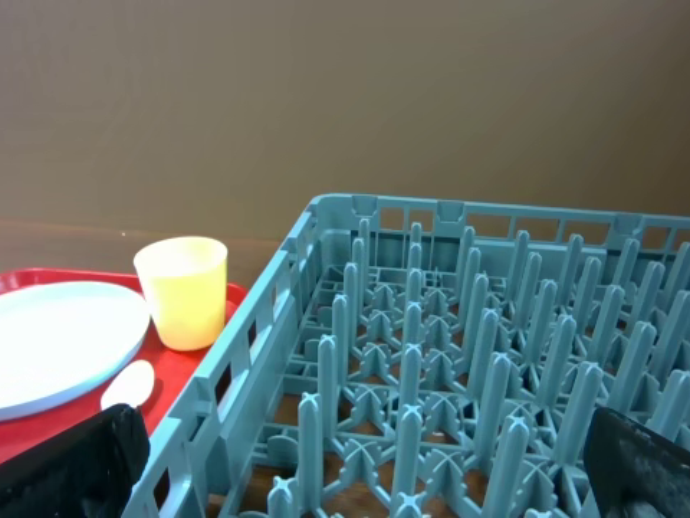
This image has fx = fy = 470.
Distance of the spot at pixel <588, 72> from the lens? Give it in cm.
51.1 cm
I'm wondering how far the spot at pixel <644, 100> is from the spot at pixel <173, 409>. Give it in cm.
57.1 cm
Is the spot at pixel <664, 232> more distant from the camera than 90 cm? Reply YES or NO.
NO
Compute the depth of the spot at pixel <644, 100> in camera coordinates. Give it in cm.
51.2 cm
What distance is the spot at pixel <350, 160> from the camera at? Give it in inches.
23.4 in
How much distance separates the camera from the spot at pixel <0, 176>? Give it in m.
0.684 m
